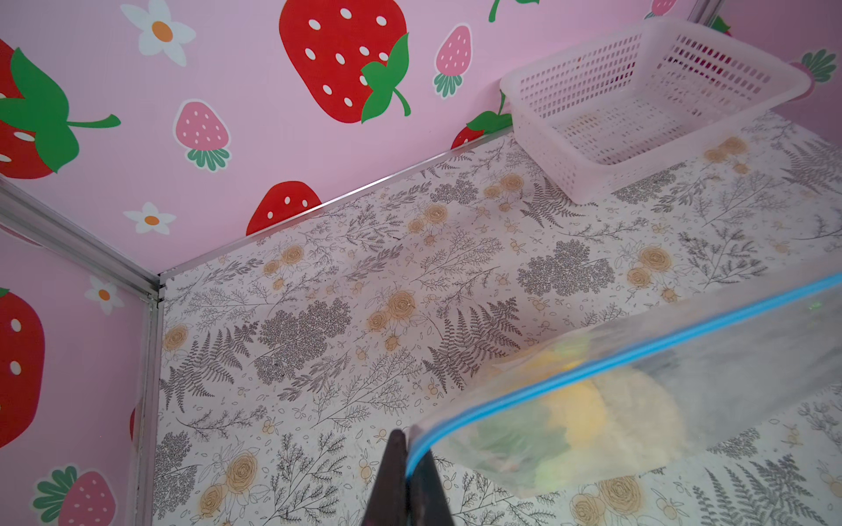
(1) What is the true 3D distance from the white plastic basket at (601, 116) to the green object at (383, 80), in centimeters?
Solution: 43.2
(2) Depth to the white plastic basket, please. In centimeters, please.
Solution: 57.7
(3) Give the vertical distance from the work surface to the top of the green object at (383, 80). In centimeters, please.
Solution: 18.3
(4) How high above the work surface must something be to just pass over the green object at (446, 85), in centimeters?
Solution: 11.8
